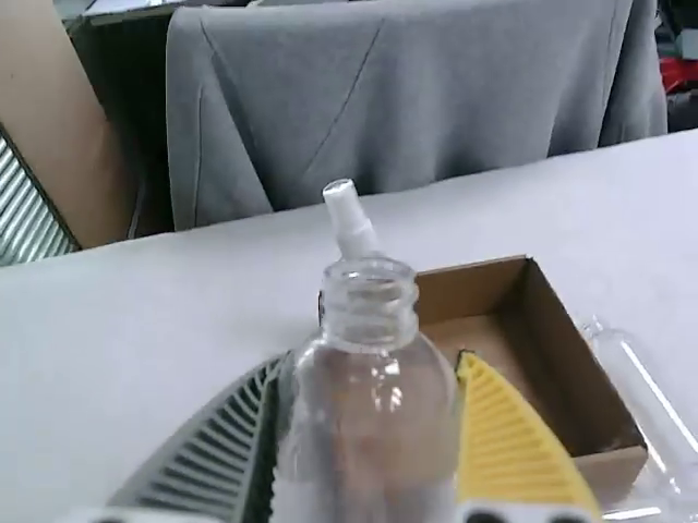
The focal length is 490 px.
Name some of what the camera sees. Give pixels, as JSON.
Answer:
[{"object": "open bottle", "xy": [370, 391]}]

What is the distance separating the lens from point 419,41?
1.622ft

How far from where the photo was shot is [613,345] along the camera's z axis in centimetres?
36.1

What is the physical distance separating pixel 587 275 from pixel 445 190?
17.5 centimetres

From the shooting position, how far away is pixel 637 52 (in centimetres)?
52.1

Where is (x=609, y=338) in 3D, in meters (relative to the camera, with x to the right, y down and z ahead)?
(0.192, 0.055, 0.366)

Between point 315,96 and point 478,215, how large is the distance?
217mm

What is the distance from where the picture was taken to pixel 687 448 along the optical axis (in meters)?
0.30

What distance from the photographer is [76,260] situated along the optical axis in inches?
20.75

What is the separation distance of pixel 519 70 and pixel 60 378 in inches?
20.90

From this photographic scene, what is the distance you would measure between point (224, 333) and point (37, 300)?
0.709 feet

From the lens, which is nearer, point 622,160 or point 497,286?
point 497,286

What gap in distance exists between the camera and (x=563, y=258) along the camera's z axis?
1.408ft

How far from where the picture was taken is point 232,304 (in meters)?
0.44

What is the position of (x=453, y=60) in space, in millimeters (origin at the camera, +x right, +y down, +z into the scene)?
(107, -213, 515)

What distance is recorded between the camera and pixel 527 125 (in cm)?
55.3

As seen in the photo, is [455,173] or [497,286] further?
[455,173]
